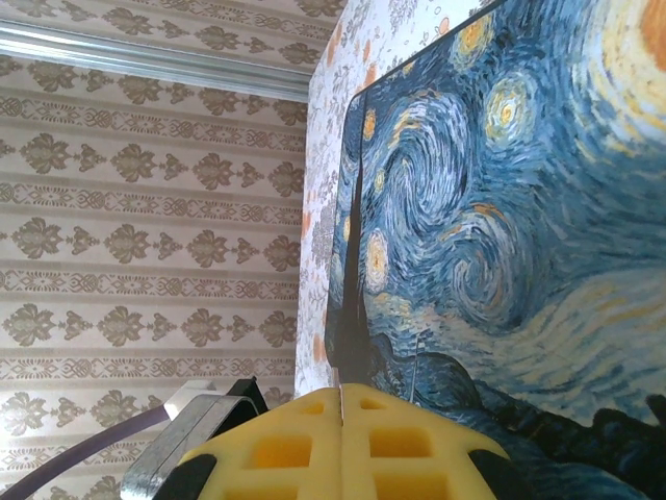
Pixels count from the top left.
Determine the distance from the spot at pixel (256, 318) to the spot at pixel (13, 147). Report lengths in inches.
19.4 inches

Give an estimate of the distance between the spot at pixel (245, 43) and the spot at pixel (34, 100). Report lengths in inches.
14.4 inches

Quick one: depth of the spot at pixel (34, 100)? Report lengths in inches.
26.5 inches

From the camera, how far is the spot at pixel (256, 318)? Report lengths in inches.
29.7 inches

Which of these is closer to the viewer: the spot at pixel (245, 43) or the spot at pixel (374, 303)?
the spot at pixel (374, 303)

